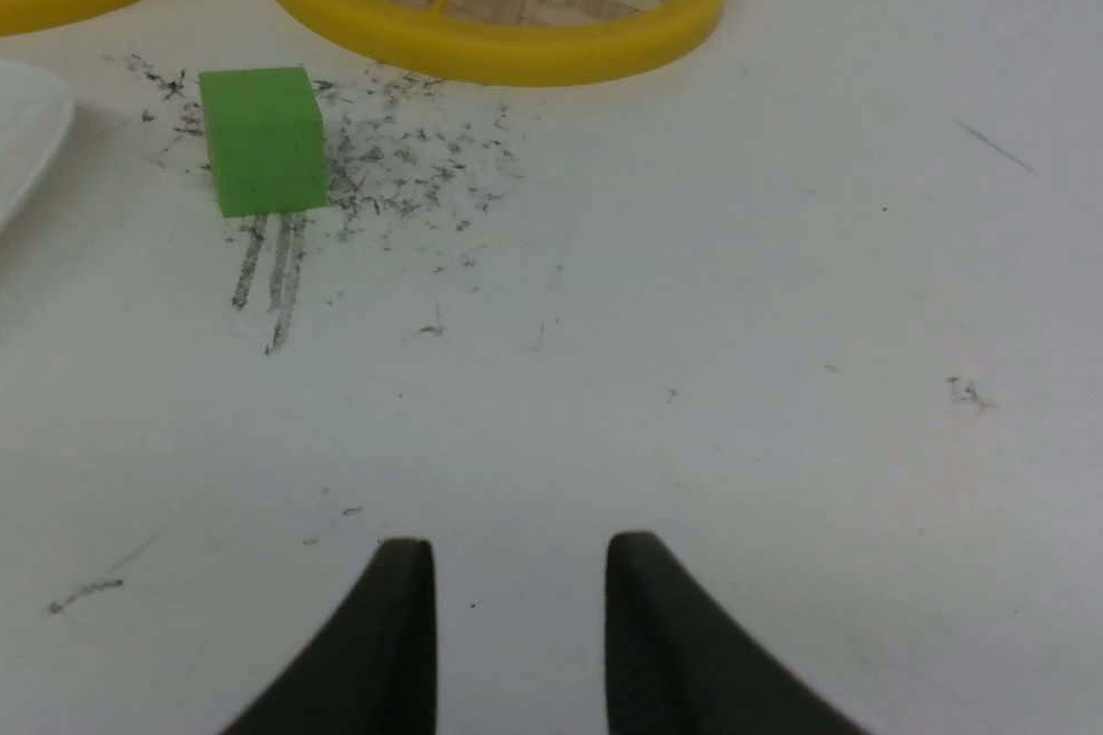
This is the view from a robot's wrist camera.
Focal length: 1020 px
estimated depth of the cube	32.7cm
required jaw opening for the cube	3.6cm
